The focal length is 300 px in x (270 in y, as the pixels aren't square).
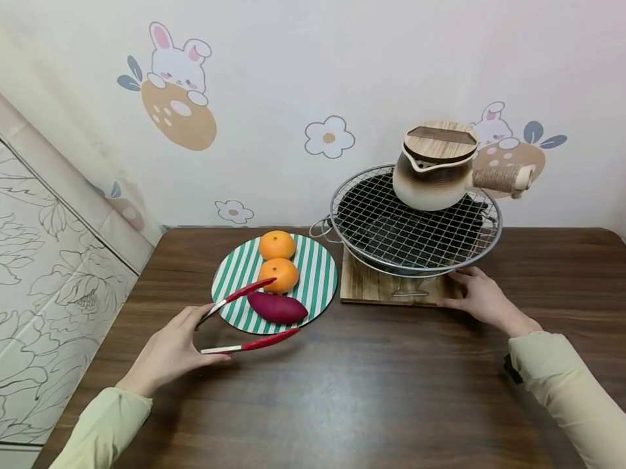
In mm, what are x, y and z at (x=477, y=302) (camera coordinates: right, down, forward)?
(247, 113, 450)

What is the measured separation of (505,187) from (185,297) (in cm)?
59.0

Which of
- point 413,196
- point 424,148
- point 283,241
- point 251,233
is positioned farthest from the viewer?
point 251,233

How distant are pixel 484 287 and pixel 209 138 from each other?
523 millimetres

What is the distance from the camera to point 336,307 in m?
0.562

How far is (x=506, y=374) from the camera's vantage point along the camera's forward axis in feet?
1.490

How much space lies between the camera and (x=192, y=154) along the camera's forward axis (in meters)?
0.714

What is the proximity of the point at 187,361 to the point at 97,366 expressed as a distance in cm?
24.3

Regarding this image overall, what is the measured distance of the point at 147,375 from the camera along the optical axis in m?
0.404

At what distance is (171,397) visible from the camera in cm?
48.3

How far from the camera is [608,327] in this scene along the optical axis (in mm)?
488

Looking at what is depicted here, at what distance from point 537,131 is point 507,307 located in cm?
30.9

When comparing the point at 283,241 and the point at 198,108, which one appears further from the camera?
the point at 283,241

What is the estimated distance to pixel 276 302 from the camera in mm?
532

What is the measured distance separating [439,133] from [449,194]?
98 mm

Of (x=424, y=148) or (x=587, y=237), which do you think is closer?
(x=424, y=148)

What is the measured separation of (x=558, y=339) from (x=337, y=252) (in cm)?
37.8

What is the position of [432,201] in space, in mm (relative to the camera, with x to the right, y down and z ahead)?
(178, -55, 451)

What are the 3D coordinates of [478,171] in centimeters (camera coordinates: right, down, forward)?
(23.3, -9.8, 42.3)

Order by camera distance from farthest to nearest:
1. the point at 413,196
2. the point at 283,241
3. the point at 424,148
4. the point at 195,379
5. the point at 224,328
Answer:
the point at 283,241 → the point at 224,328 → the point at 195,379 → the point at 413,196 → the point at 424,148

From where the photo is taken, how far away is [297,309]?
0.535 metres

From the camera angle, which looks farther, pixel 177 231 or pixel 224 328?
pixel 177 231

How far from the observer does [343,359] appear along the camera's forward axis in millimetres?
500
